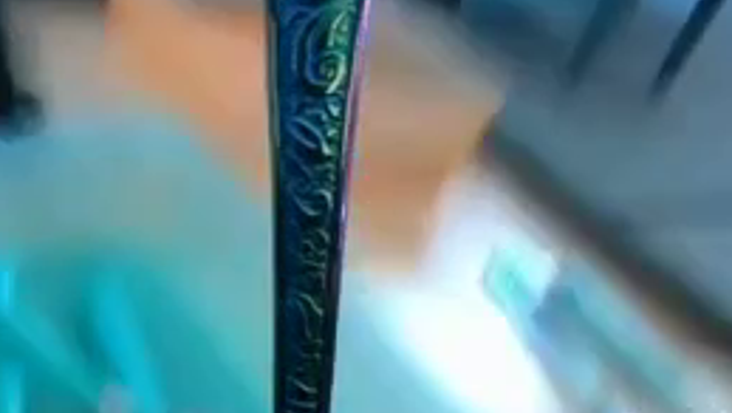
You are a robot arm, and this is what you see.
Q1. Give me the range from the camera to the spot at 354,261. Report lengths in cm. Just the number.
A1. 51.2

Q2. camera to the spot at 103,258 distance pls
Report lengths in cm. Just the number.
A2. 43.3

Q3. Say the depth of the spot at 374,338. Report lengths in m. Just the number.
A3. 0.461

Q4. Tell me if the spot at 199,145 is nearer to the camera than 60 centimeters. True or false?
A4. true

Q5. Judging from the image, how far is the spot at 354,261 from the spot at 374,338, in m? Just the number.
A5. 0.063

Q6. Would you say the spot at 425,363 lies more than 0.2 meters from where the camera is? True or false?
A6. true

